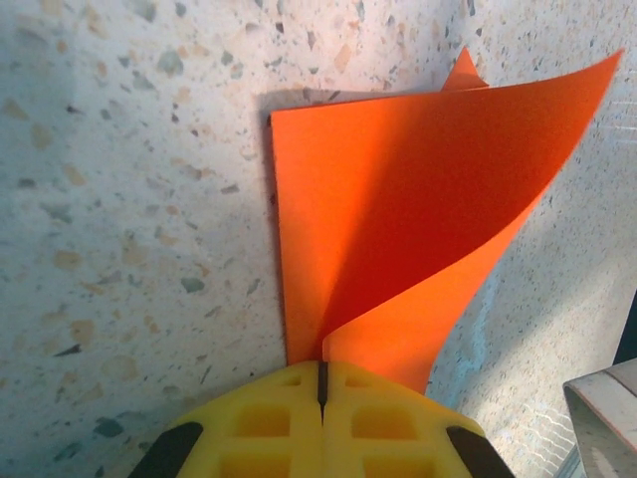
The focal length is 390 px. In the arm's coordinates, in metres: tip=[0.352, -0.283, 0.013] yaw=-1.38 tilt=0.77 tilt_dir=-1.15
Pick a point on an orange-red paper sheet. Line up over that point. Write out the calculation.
Orange-red paper sheet: at (408, 191)
Where the gripper would land: (315, 375)
Error right in the image ≈ 0.023 m
Error up in the image ≈ 0.043 m
Image right, in the arm's axes = (cos(yaw), sin(yaw)) = (cos(-1.38), sin(-1.38)) = (0.190, -0.982)
Image up, in the arm's axes = (-sin(yaw), cos(yaw)) = (0.982, 0.190)
Move = error right * image right + error up * image up = 0.023 * (0.190, -0.982) + 0.043 * (0.982, 0.190) = (0.047, -0.014) m
New position = tip + move = (0.352, -0.283) + (0.047, -0.014) = (0.399, -0.297) m
Distance to move = sqrt(0.047^2 + (-0.014)^2) = 0.049 m
Lined up before the move (within 0.02 m)? 0.049 >= 0.02, so no
